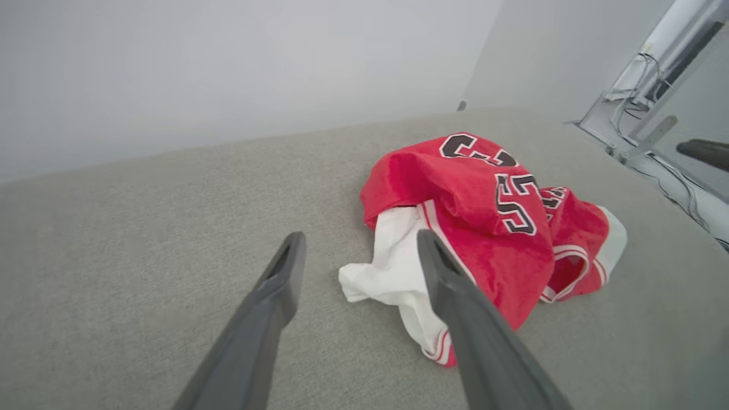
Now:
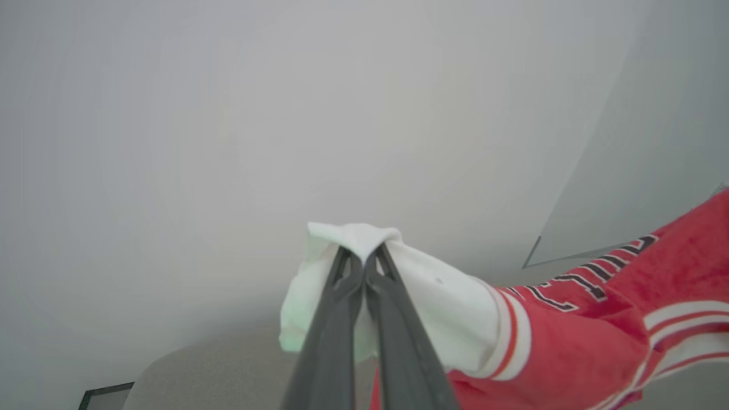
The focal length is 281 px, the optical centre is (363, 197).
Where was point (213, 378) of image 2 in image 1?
out of view
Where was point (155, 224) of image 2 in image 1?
out of view
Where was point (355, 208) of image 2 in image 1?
out of view
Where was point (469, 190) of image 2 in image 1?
out of view
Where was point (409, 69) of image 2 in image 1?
out of view
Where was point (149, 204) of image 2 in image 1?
out of view
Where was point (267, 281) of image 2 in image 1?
[57, 112]
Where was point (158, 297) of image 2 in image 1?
out of view
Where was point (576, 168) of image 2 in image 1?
out of view
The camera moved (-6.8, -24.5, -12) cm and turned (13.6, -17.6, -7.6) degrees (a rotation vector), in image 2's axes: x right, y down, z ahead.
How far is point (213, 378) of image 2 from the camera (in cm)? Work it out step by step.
Same point in image 1: out of view, so can't triangulate
Estimated depth ≈ 46.6 cm
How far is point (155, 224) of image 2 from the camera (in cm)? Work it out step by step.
Same point in image 1: out of view, so can't triangulate
Estimated depth ≈ 48.4 cm
